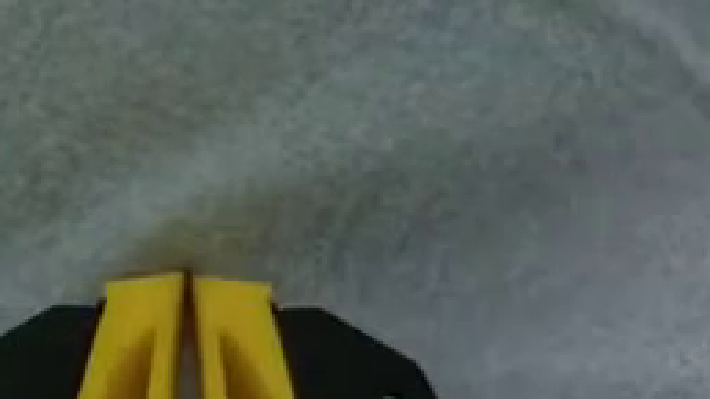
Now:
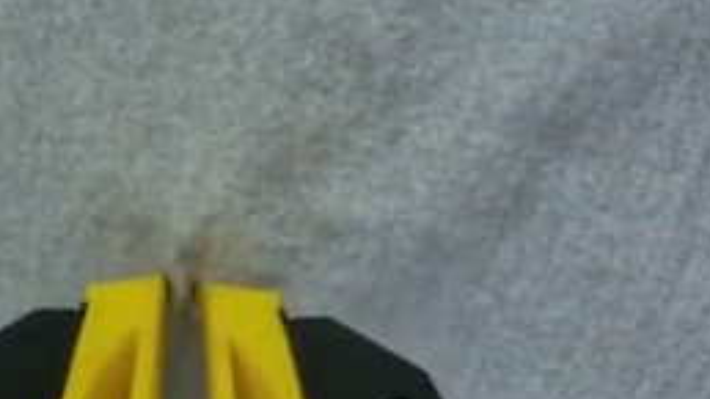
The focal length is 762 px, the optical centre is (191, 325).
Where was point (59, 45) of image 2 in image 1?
out of view
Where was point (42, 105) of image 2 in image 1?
out of view
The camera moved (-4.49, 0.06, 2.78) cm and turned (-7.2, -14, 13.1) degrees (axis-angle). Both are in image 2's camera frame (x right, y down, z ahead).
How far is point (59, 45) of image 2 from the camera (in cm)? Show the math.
In image 1: out of view, so can't triangulate
Depth by eye ≈ 18.0 cm
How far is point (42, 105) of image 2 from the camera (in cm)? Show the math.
In image 1: out of view, so can't triangulate
Depth by eye ≈ 18.7 cm
